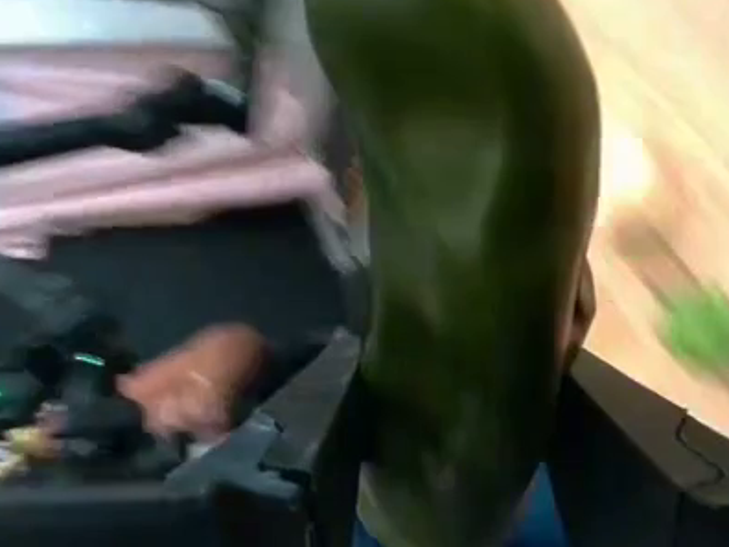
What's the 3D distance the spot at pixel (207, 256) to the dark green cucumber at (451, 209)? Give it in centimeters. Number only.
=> 272.0
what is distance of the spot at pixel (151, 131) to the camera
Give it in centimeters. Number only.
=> 80.1
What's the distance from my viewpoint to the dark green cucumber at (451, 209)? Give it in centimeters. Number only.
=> 7.5
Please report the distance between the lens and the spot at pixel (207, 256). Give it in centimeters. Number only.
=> 270.1
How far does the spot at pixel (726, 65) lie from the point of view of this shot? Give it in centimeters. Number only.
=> 22.9
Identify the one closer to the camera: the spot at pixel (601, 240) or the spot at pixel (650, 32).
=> spot at pixel (650, 32)
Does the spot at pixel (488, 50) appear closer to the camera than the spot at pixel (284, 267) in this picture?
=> Yes
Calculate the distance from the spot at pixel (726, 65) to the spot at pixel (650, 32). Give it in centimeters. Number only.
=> 4.2
